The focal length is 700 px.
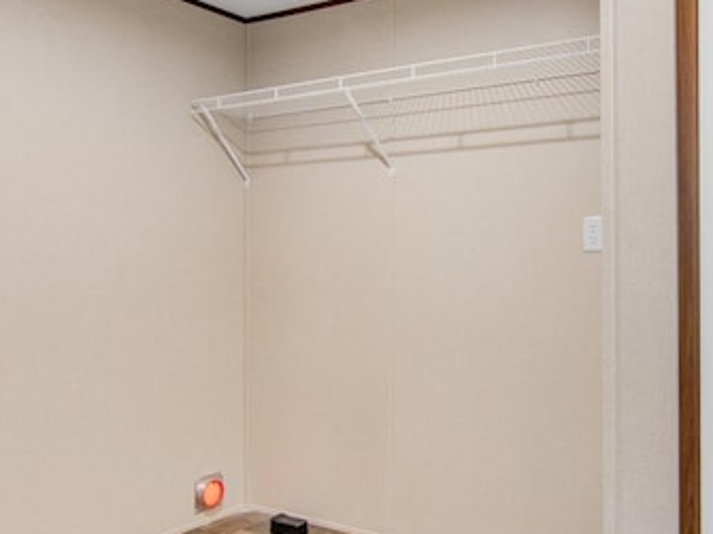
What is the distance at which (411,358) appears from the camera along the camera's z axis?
116 inches

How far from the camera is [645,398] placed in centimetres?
143

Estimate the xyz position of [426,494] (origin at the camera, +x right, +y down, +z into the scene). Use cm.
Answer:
(30, 96, 292)

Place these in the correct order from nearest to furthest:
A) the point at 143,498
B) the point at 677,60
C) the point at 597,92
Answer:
1. the point at 677,60
2. the point at 597,92
3. the point at 143,498

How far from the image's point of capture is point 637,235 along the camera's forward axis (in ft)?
4.74

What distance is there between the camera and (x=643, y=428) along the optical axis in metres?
1.44

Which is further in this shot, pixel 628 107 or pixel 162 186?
pixel 162 186

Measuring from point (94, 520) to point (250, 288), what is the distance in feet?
3.88

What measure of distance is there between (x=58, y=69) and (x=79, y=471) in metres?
1.56

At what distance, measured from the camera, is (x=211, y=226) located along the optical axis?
344cm

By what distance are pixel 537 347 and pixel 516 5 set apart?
1346 millimetres

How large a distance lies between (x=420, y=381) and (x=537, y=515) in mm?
712

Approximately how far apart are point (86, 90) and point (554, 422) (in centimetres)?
226

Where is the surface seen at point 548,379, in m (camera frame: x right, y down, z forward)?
(0.73, 0.43, 2.56)

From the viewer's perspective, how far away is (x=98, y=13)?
3038mm

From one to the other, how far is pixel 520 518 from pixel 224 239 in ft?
6.15

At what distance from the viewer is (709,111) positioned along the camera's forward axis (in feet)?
4.36

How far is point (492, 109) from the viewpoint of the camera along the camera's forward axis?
272 cm

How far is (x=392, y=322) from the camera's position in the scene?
3.02 metres

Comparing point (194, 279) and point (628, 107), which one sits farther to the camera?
point (194, 279)

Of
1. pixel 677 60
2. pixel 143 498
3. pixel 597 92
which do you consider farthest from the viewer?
pixel 143 498

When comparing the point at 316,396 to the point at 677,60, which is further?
the point at 316,396

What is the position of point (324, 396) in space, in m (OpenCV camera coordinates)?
(-0.13, 0.59, 3.27)
